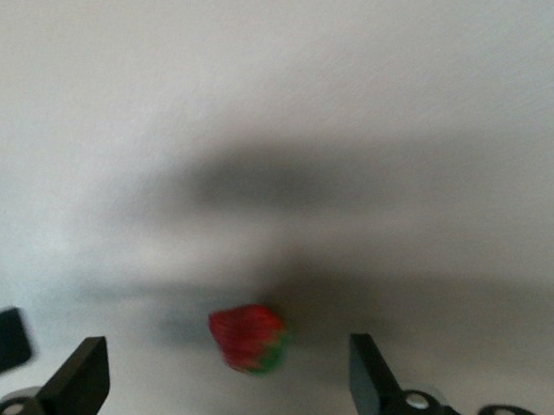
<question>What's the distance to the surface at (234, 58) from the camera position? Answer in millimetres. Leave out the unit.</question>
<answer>189</answer>
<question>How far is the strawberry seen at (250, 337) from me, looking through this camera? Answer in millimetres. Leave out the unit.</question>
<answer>200</answer>
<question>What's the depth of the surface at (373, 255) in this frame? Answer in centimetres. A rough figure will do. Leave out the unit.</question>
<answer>18</answer>
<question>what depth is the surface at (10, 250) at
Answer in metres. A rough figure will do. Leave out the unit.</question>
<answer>0.31</answer>
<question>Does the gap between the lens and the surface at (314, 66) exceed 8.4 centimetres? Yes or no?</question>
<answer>Yes</answer>
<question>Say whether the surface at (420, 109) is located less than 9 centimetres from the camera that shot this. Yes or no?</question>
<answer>No</answer>
